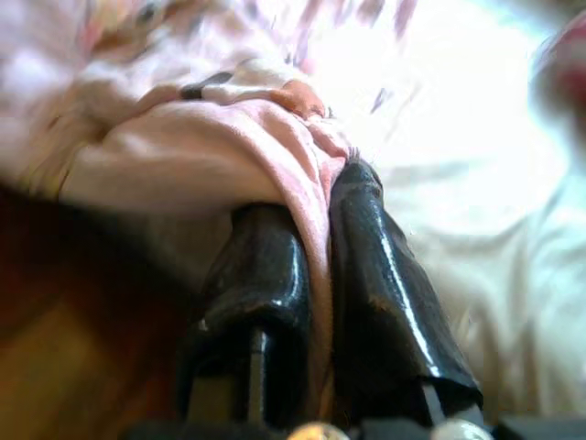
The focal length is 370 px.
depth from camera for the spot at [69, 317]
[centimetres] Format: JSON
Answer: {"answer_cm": 85.4}
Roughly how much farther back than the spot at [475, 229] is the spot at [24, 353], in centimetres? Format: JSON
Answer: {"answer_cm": 27.7}
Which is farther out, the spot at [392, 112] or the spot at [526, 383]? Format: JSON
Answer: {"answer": "spot at [392, 112]"}
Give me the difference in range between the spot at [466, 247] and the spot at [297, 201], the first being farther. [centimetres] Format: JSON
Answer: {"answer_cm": 45.3}
